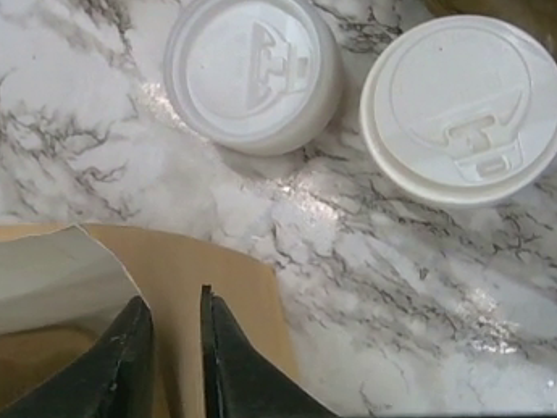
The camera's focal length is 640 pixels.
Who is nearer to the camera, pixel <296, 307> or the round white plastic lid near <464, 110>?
round white plastic lid near <464, 110>
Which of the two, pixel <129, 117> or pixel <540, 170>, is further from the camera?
pixel <129, 117>
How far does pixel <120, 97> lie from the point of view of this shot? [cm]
42.3
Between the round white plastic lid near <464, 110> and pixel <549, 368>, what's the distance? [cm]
16.6
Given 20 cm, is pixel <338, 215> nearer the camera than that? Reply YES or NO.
NO.
